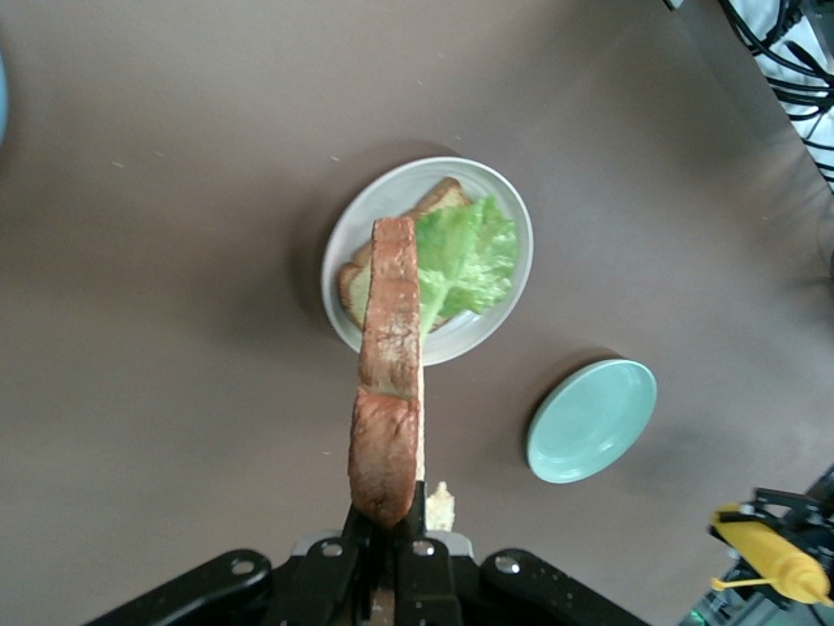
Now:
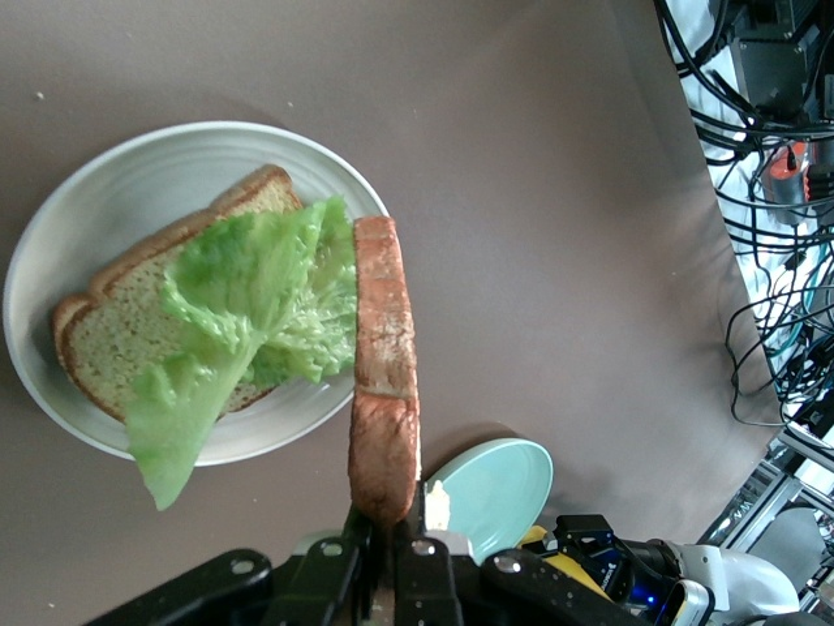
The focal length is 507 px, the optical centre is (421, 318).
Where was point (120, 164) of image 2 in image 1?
[374, 190]
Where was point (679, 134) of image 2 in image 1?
[758, 102]
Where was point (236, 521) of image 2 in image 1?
[424, 410]
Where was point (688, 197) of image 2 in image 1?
[774, 151]
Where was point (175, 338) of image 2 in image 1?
hidden
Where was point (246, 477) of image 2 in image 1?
[431, 380]
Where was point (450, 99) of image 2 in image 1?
[560, 115]
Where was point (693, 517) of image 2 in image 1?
[814, 448]
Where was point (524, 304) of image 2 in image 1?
[624, 253]
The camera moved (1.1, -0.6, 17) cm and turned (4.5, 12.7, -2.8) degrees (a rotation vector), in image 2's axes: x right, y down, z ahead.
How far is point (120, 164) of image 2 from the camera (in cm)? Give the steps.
Same point in image 1: (374, 190)
Lens distortion: small
With the camera's turn undone = (374, 190) rotated by (-4.5, -12.7, 2.8) degrees = (264, 222)
Disparity in x = 264 - 120 = 144 px
Pixels from centre = 264 - 421 = -157 px
Depth = (focal length × move right - pixels from centre × move ahead) / disparity = (507 × 1.1 - (-157) × 17) / 144 = (557.7 - (-2669)) / 144 = 3226.7 / 144 = 22.4 cm
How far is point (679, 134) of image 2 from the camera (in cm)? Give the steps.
Same point in image 1: (758, 102)
Lens distortion: small
With the camera's turn undone = (758, 102) rotated by (-4.5, -12.7, 2.8) degrees = (616, 180)
Disparity in x = 616 - 679 = -63 px
Pixels from centre = 616 - 421 = 195 px
Depth = (focal length × move right - pixels from centre × move ahead) / disparity = (507 × 1.1 - 195 × 17) / (-63) = (557.7 - 3315) / (-63) = -2757.3 / (-63) = 43.8 cm
